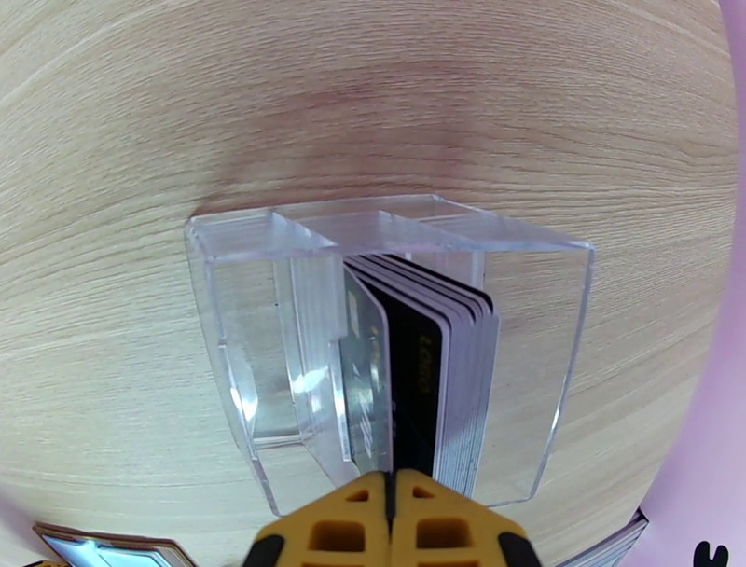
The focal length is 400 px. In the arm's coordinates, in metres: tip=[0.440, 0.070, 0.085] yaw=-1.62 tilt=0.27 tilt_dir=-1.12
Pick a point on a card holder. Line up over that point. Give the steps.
Card holder: pixel (268, 272)
Spot straight below the gripper: (346, 350)
Error right in the image ≈ -0.028 m
Error up in the image ≈ 0.036 m
Image right, in the arm's axes = (cos(yaw), sin(yaw)) = (cos(-1.62), sin(-1.62)) = (-0.049, -0.999)
Image up, in the arm's axes = (-sin(yaw), cos(yaw)) = (0.999, -0.049)
Move = error right * image right + error up * image up = -0.028 * (-0.049, -0.999) + 0.036 * (0.999, -0.049) = (0.037, 0.026) m
Target = tip + move = (0.440, 0.070) + (0.037, 0.026) = (0.477, 0.096) m
Distance to move = sqrt(0.037^2 + 0.026^2) = 0.045 m
Lined up before moving (within 0.02 m)? 0.045 >= 0.02, so no
